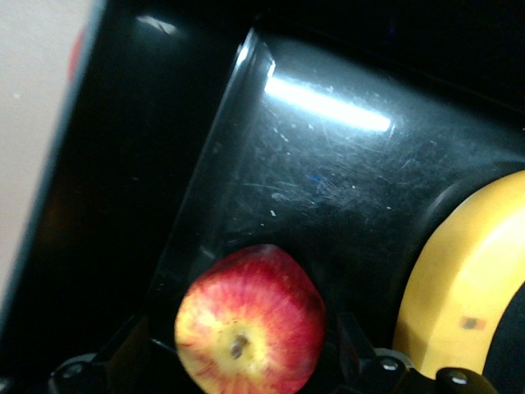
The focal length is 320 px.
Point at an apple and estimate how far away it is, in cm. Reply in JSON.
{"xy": [250, 322], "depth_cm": 13.2}
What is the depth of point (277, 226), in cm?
19.1
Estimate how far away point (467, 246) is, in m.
0.148
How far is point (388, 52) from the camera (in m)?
0.160
